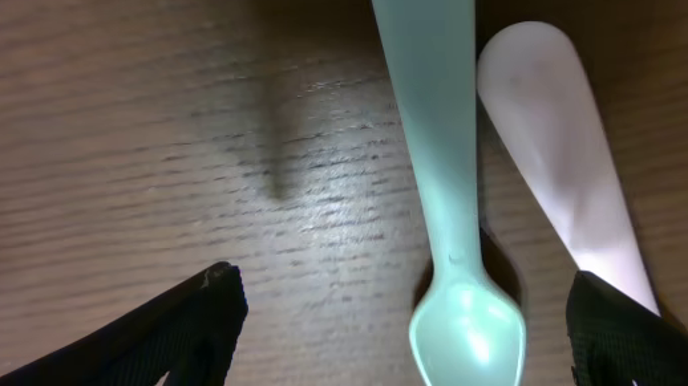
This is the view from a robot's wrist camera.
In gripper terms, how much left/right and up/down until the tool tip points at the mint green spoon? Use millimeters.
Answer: Right by 19 millimetres, down by 27 millimetres
